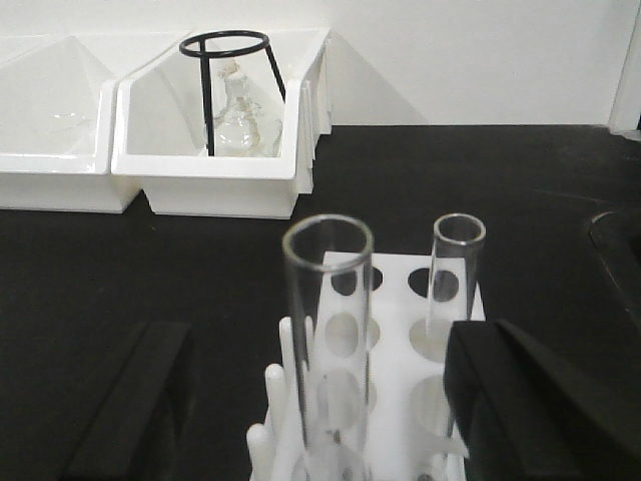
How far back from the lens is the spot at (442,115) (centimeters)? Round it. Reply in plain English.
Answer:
From where the picture was taken, the spot at (442,115) is about 58 centimetres away.
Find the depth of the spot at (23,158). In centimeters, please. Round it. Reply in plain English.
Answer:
The spot at (23,158) has a depth from the camera of 42 centimetres.
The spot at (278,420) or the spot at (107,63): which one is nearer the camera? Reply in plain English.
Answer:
The spot at (278,420) and the spot at (107,63) differ in depth, and the closer of them is the spot at (278,420).
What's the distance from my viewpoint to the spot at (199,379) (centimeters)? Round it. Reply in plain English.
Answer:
The camera sees the spot at (199,379) at a depth of 30 centimetres.
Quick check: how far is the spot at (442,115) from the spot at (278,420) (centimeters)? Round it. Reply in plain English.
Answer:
Straight-line distance, the spot at (442,115) to the spot at (278,420): 46 centimetres.
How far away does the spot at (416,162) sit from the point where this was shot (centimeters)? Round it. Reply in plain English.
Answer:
From the look of it, the spot at (416,162) is 51 centimetres from the camera.
